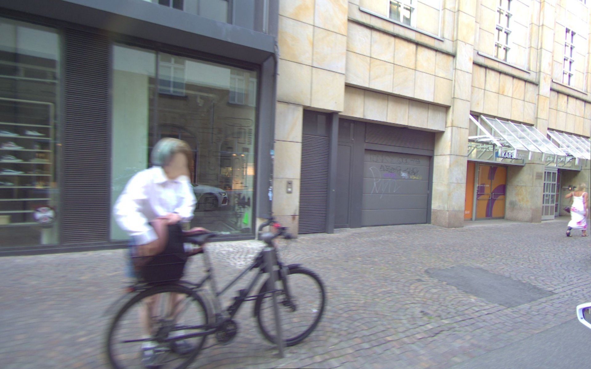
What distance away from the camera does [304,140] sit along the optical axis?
25.2 feet

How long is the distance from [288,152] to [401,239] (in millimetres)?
3537

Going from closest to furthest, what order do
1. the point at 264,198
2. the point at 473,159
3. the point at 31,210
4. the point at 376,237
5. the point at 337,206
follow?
the point at 31,210, the point at 264,198, the point at 376,237, the point at 337,206, the point at 473,159

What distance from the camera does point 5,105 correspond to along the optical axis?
12.2m

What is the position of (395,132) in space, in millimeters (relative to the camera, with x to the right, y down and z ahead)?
(3102, -1660, 9623)

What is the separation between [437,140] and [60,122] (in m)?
10.2

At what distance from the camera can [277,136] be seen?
23.0 ft

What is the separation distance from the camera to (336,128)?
338 inches

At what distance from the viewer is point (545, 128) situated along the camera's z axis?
42.1ft

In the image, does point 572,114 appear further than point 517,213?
Yes

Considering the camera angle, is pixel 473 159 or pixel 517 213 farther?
pixel 517 213

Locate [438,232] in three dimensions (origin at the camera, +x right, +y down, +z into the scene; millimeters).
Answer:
(4152, 1289, 8936)

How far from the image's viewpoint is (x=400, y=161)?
1002 centimetres

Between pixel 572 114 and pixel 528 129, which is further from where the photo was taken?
pixel 572 114

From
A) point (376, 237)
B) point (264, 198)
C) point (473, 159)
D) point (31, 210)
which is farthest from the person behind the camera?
point (473, 159)

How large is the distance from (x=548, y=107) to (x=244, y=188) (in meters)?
13.7

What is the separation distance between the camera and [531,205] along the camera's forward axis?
12649mm

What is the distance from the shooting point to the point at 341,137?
8.67 metres

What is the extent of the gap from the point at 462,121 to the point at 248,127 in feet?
24.4

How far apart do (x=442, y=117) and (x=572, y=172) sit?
1064 centimetres

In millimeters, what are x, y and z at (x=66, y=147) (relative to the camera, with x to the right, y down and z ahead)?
(-3965, -654, 5197)

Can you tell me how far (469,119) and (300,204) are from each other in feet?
23.8

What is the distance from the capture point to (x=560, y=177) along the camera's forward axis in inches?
624
